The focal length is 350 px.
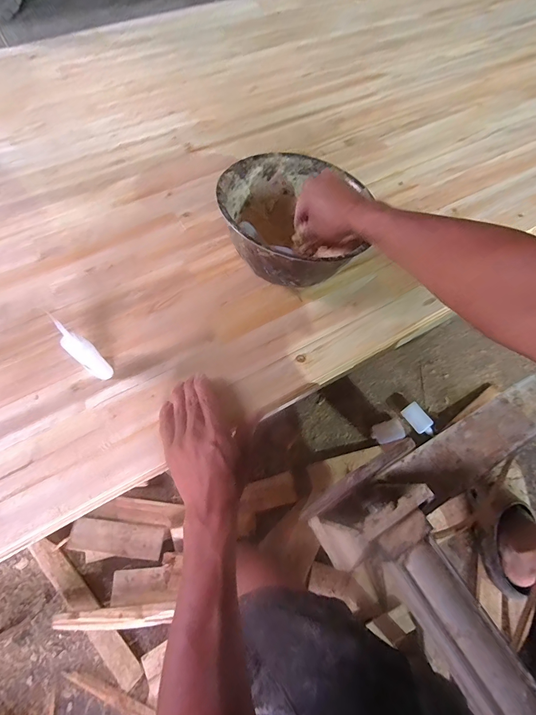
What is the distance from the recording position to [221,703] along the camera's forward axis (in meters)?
0.284

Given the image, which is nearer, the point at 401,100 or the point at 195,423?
the point at 195,423

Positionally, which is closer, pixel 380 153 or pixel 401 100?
pixel 380 153

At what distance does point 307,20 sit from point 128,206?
3.372ft

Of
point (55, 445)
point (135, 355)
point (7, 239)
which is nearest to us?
point (55, 445)

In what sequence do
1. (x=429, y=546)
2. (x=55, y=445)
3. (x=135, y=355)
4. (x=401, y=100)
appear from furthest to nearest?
(x=401, y=100)
(x=135, y=355)
(x=55, y=445)
(x=429, y=546)

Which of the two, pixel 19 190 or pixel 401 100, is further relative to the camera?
pixel 401 100

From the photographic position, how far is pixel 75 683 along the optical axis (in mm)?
644

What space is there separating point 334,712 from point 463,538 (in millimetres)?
499

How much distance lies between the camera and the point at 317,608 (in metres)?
0.544

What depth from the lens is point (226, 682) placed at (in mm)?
297

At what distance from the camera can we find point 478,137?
0.836 metres

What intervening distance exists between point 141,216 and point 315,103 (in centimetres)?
57.6

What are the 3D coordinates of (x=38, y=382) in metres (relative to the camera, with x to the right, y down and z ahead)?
(-0.317, 0.035, 0.479)

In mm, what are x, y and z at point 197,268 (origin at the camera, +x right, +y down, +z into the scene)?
(-115, -144, 562)

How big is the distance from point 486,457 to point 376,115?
801 mm

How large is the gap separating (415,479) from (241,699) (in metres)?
0.348

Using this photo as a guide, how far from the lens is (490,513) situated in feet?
2.339

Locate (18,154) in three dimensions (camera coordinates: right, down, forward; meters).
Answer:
(-0.528, -0.429, 0.735)

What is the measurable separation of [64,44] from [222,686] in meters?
1.534

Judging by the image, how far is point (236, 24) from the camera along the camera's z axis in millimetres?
1152

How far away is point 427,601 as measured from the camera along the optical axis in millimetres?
344

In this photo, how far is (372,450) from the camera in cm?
82.0
